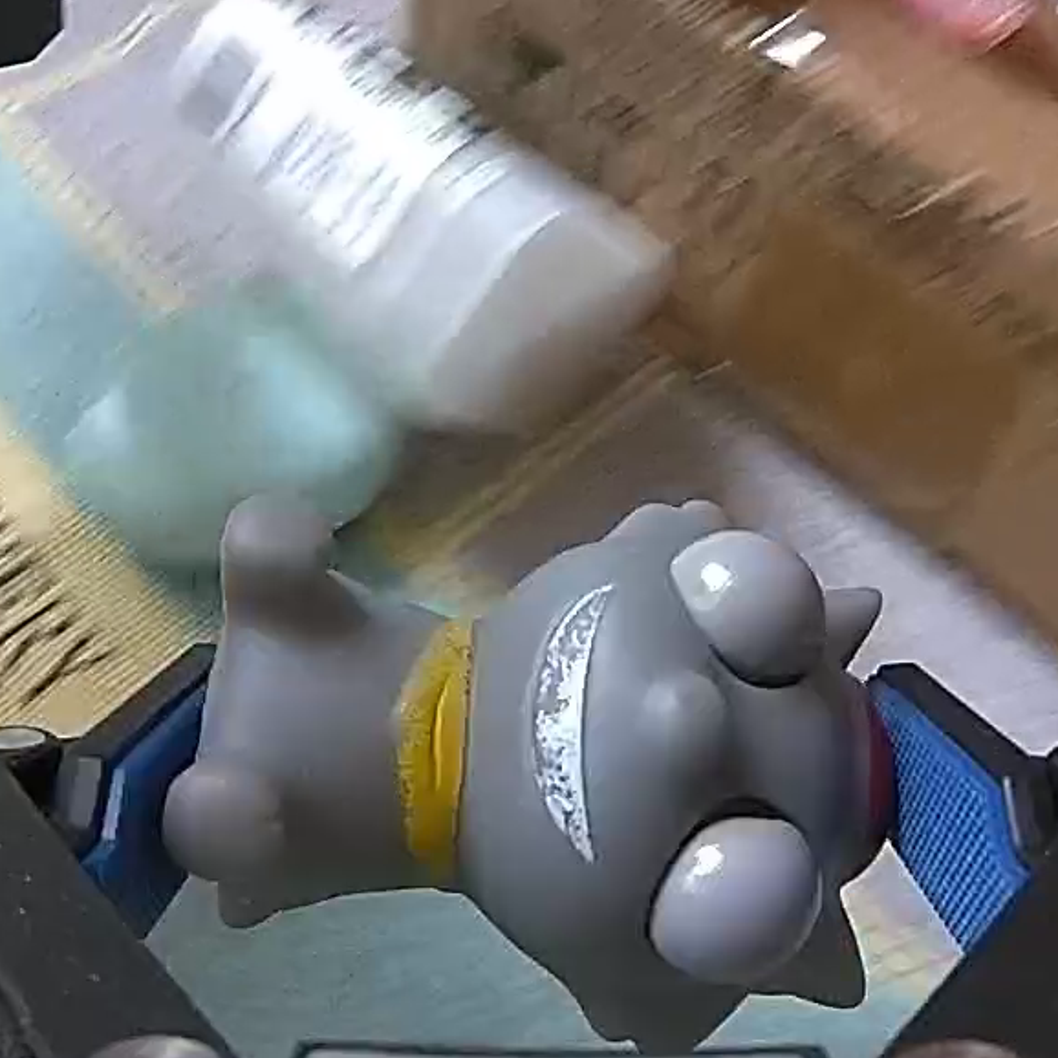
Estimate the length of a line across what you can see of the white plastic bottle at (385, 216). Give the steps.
Actual size ≈ 4.4 cm
Edge pixels: (315, 316), (465, 106)
Size in pixels = √((465 − 315)² + (316 − 106)²) = 258 px
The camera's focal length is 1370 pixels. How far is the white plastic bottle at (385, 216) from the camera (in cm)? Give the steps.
Depth = focal length × actual size / size in pixels = 1370 × 4.4 / 258 = 23.4 cm
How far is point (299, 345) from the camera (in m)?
0.232
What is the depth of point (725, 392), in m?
0.274
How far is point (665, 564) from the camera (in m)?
0.110
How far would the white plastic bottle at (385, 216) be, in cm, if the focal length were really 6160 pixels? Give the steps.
Depth = focal length × actual size / size in pixels = 6160 × 4.4 / 258 = 105.1 cm
